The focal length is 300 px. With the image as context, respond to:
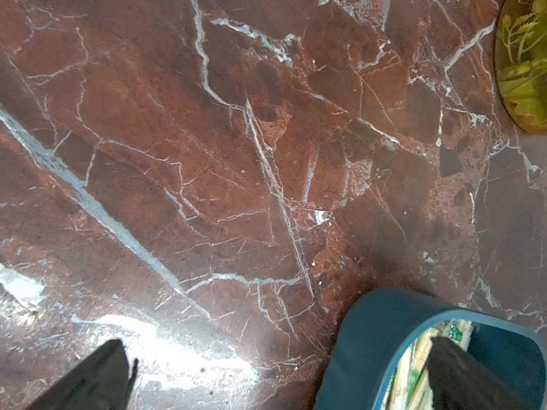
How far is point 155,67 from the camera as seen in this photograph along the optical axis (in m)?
0.168

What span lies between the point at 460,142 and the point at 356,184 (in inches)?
4.27

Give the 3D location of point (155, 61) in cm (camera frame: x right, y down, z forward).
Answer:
(-6.7, -7.6, 16.8)

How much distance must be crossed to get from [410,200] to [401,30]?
0.401 feet

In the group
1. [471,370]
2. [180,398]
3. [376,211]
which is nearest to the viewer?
[471,370]

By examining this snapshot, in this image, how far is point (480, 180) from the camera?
10.65 inches

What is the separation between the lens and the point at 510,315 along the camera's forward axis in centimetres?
31.4

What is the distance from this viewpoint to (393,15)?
8.43 inches

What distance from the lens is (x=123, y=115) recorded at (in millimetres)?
167

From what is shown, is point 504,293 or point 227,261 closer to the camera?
point 227,261

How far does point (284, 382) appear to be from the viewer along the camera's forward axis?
232 mm

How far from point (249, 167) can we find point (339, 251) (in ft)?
0.301

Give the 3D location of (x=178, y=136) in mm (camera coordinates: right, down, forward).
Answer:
(-56, -38, 179)

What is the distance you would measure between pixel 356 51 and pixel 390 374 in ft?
0.629

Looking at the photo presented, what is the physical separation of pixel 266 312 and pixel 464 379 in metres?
0.151

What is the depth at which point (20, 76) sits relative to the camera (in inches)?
5.87

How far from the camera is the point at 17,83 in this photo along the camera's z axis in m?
0.149

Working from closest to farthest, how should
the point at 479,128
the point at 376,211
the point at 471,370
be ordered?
the point at 471,370 → the point at 376,211 → the point at 479,128

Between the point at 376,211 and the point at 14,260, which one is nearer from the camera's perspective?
the point at 14,260

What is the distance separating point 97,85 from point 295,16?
12.6 cm

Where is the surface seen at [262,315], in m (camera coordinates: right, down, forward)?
(-0.007, 0.071, 0.217)

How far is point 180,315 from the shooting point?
0.197 metres

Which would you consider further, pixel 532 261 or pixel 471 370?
pixel 532 261
